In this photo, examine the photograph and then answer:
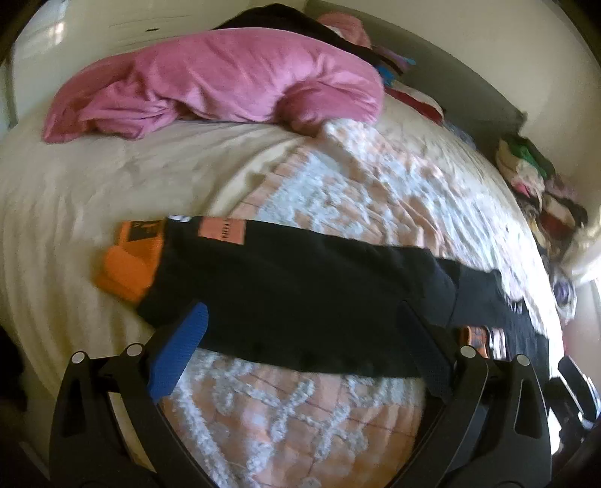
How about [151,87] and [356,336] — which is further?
[151,87]

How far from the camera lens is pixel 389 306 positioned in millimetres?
197

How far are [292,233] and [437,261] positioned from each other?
7.63 inches

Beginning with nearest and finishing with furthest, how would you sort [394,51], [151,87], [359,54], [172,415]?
[172,415], [151,87], [359,54], [394,51]

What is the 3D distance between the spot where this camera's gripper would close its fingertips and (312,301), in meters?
0.056

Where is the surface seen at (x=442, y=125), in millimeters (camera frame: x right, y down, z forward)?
(985, -787, 1233)

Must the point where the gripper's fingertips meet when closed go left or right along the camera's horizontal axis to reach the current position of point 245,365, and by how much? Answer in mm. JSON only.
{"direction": "left", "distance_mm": 37}

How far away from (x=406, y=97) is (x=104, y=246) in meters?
1.715

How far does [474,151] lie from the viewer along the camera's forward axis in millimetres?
1200

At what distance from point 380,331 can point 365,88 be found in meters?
0.525

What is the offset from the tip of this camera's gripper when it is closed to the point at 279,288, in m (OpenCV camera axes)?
(-0.016, 0.004, 0.052)

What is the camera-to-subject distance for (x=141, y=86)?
21.3 cm

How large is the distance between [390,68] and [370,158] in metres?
1.406

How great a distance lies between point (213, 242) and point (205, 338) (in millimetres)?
82

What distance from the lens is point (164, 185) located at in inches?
8.96

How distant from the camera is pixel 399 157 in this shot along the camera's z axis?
17.90 inches

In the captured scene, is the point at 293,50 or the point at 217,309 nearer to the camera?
the point at 217,309

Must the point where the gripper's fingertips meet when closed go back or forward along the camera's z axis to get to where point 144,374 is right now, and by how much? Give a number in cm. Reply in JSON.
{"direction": "back", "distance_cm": 7.7}

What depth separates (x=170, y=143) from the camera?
280 millimetres

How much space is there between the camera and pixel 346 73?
0.408 m

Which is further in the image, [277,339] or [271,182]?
[271,182]

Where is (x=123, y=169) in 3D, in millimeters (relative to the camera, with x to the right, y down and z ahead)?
(-228, -91, 225)

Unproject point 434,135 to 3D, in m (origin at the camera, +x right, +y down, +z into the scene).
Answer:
(0.649, -0.501, 0.903)

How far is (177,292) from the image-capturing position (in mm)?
150

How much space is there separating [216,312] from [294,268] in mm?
77

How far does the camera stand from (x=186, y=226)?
18.8cm

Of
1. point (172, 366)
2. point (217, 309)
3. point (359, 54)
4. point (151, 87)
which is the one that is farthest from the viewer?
point (359, 54)
